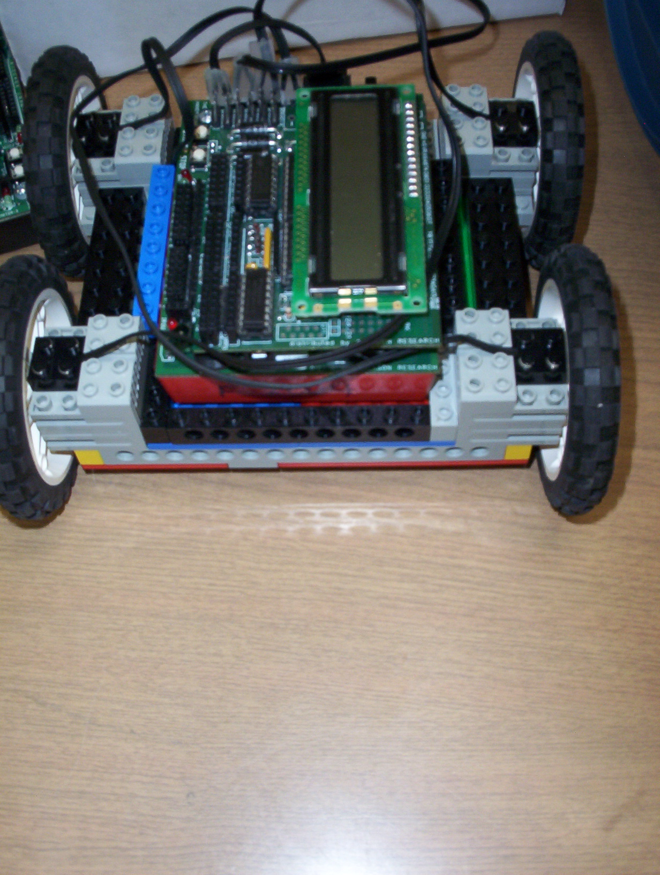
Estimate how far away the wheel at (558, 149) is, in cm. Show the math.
Edge pixels: (543, 31), (558, 246)
Physical span ≈ 7.7 cm
Apparent span = √((558 - 543)² + (246 - 31)²) = 216 px
Focal length ≈ 990 px
Depth = focal length · physical span / apparent span = 990 · 7.7 / 216 = 35.3 cm
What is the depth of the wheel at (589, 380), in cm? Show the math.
Edge pixels: (575, 244), (579, 514)
Physical span ≈ 8.4 cm
Apparent span = √((579 - 575)² + (514 - 244)²) = 270 px
Depth = focal length · physical span / apparent span = 990 · 8.4 / 270 = 30.8 cm
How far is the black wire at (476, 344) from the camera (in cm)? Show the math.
Edge pixels: (444, 336), (515, 351)
Physical span ≈ 2.1 cm
Apparent span = √((515 - 444)² + (351 - 336)²) = 73 px
Depth = focal length · physical span / apparent span = 990 · 2.1 / 73 = 28.5 cm
